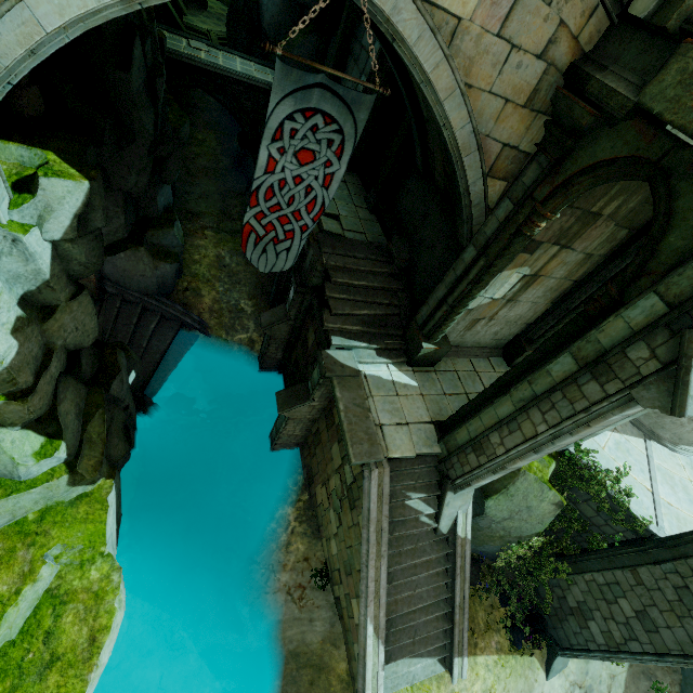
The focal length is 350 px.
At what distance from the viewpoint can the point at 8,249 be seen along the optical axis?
226 inches

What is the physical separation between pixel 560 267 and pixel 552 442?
16.3ft

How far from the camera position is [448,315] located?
8.95 m

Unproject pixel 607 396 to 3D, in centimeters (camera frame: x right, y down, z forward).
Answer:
(407, 78, 539)

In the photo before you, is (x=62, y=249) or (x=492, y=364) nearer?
(x=62, y=249)

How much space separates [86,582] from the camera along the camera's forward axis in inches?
276

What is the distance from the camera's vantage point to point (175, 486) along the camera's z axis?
1124cm

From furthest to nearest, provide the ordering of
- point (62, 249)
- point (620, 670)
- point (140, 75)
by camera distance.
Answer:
point (620, 670) → point (140, 75) → point (62, 249)

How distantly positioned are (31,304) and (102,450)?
3.60 metres

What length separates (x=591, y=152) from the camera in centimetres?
574

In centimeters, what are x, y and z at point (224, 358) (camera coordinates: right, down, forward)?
(-500, 51, 1421)

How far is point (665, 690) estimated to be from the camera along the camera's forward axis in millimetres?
10805

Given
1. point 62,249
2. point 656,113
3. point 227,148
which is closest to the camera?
point 656,113

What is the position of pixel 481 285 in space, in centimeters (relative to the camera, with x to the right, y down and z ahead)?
(314, -142, 807)

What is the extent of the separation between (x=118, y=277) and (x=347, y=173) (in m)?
9.45

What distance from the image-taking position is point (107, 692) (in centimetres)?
823

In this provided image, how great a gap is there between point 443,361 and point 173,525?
9721mm

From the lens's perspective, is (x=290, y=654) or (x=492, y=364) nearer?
(x=290, y=654)

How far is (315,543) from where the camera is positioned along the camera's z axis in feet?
34.6

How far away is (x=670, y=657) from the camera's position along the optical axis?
7.64 m

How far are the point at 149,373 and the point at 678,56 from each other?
14.5 m

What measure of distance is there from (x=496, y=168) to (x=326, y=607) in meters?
11.7
